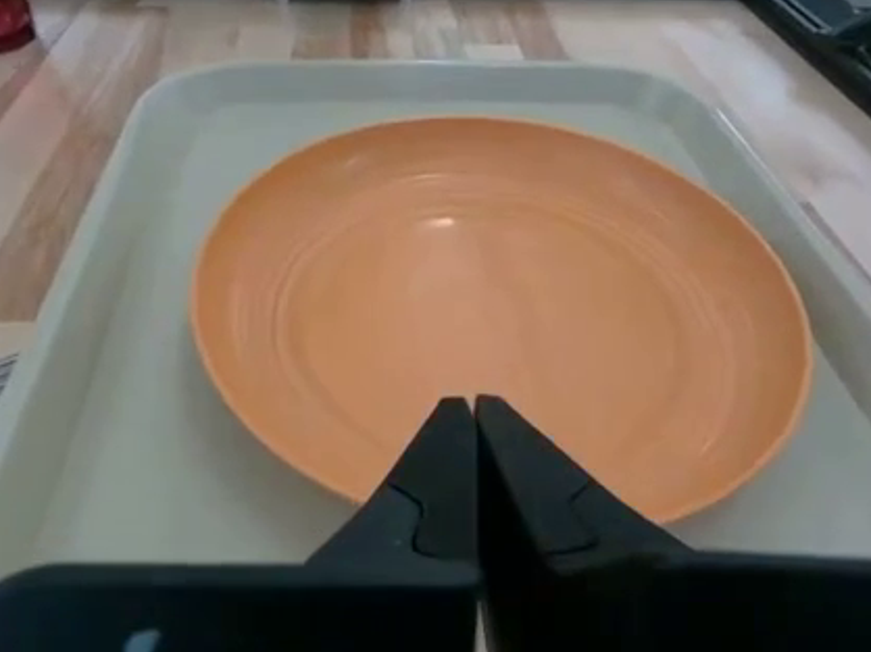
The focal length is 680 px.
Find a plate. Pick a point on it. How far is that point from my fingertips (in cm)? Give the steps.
Where the fingertips would meet: pixel (468, 431), depth ~ 10.9 cm
Plate: pixel (455, 257), depth ~ 33.5 cm
Ahead = object depth - fingertip depth = 33.5 - 10.9 = 22.6 cm
Right of the fingertips ~ 1.5 cm
Down from the fingertips ~ -4.7 cm
Total distance = sqrt(ahead**2 + right**2 + down**2) = sqrt(22.6**2 + 1.5**2 + (-4.7)**2) = 23.1 cm
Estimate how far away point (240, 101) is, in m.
0.457
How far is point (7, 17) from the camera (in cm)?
49.4
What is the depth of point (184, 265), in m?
0.337
